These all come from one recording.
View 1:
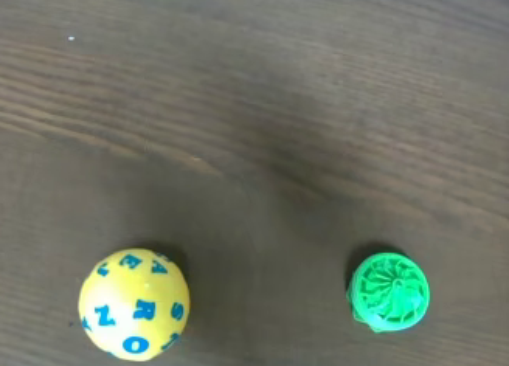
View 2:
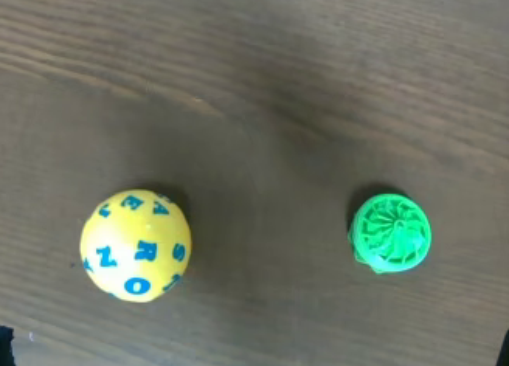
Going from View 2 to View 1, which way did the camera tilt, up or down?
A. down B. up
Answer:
B
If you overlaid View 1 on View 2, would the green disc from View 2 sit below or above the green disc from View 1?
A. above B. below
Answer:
A
